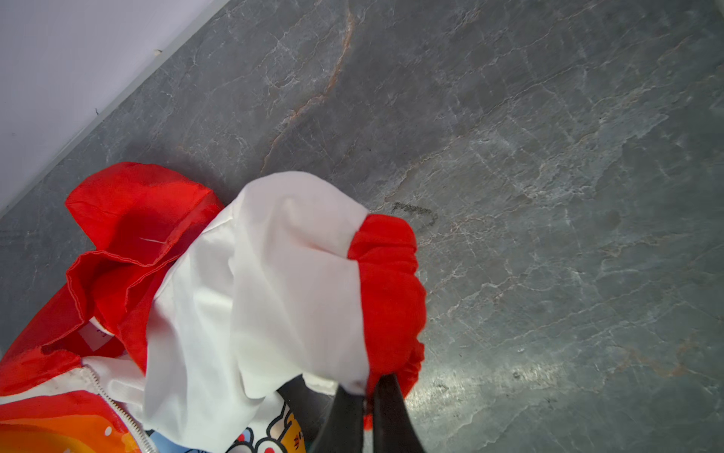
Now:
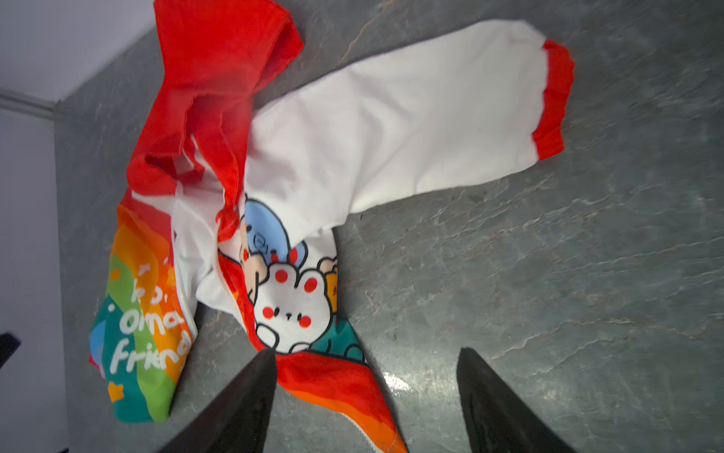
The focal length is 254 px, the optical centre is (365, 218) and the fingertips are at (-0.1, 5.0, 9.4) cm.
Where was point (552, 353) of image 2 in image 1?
[496, 424]
